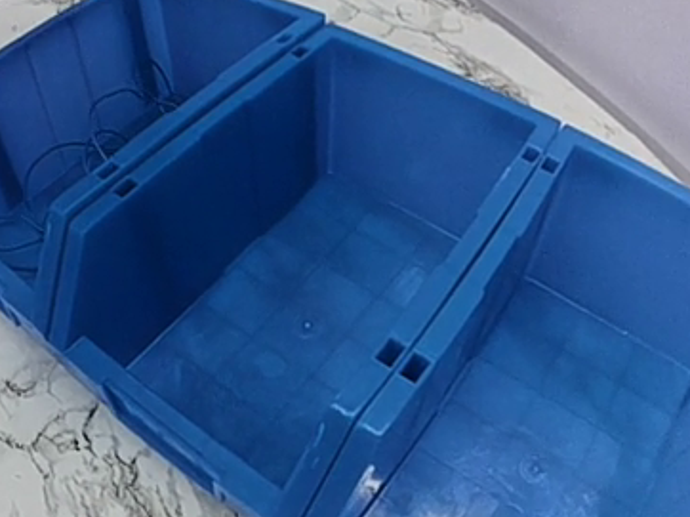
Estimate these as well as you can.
The spot at pixel x=391, y=487 and the spot at pixel x=460, y=88: distance, in inches? Digits only.
8.3
Going by depth from the camera, is the spot at pixel x=498, y=220 the nearer one relative to the spot at pixel x=460, y=88? (Y/N)
Y
distance camera the spot at pixel x=637, y=443
In inches, please. Digits only.
13.4
Kindly provide the distance between the spot at pixel x=637, y=443 and the spot at pixel x=498, y=220. In inches, please. Digits only.
6.5
How much is the distance from the spot at pixel x=544, y=407 to the spot at pixel x=446, y=405, in inches? Digits only.
2.2
depth of the spot at pixel x=391, y=487
In inches, please. Digits only.
12.5
So how far away from us is the spot at pixel x=544, y=407 in this picture, in inches? Digits only.
13.9
